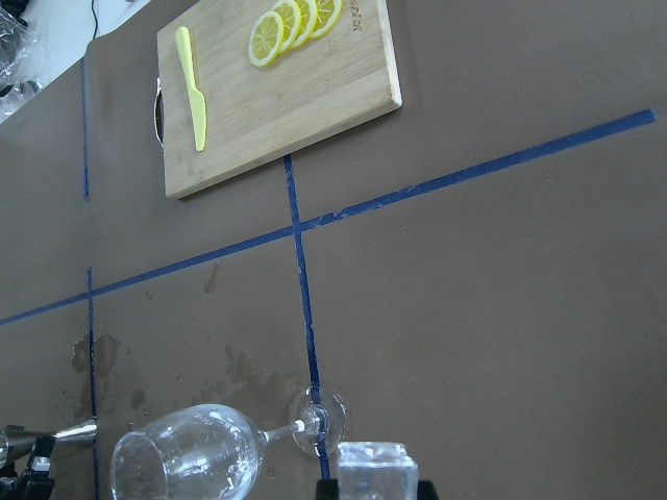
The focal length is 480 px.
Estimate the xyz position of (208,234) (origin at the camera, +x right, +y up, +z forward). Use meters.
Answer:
(-0.153, 0.017, 0.586)

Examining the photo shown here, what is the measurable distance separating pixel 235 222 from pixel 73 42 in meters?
0.78

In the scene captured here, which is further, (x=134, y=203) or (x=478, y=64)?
(x=134, y=203)

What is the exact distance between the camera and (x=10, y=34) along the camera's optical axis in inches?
44.21

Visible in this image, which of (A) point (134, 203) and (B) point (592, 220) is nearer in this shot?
(B) point (592, 220)

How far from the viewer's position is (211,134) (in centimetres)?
57.5

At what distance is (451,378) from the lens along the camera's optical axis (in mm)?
400

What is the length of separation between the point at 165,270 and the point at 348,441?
1.083ft

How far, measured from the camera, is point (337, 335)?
0.47 meters

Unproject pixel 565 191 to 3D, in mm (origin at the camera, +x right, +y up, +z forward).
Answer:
(174, 43, 364)

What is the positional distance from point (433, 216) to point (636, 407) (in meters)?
0.20

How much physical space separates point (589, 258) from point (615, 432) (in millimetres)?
122

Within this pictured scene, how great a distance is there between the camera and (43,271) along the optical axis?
0.81 meters

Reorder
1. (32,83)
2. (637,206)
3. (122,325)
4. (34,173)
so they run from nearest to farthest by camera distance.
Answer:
1. (637,206)
2. (122,325)
3. (34,173)
4. (32,83)

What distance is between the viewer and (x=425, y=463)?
1.331ft

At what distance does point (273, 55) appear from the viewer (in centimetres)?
51.8

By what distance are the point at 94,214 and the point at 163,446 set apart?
53.4 centimetres

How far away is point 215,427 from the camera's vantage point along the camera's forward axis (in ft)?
1.10

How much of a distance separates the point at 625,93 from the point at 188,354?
517mm

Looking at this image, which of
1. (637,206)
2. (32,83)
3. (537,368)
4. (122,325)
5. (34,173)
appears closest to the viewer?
(637,206)

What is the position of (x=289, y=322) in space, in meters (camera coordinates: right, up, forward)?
(-0.048, -0.077, 0.503)

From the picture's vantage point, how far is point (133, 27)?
0.72m
